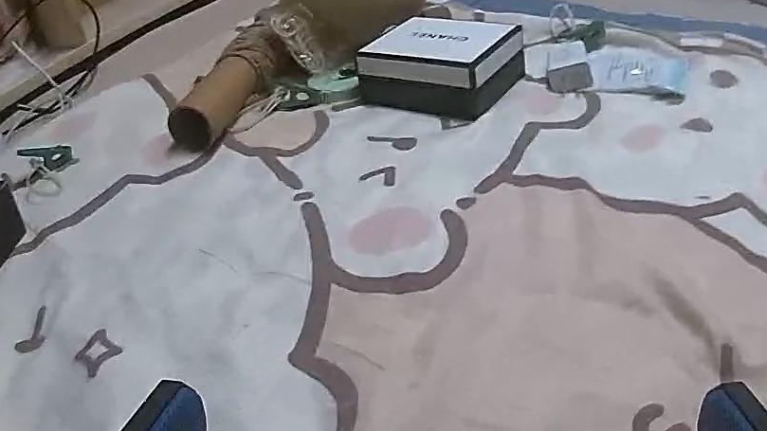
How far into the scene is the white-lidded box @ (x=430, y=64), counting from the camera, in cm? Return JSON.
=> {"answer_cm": 44.3}
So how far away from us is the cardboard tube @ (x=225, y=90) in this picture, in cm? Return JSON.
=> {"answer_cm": 43.9}
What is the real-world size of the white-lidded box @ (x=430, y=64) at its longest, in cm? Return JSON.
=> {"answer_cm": 14.2}
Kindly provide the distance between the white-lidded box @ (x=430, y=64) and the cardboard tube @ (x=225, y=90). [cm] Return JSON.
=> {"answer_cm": 16.7}
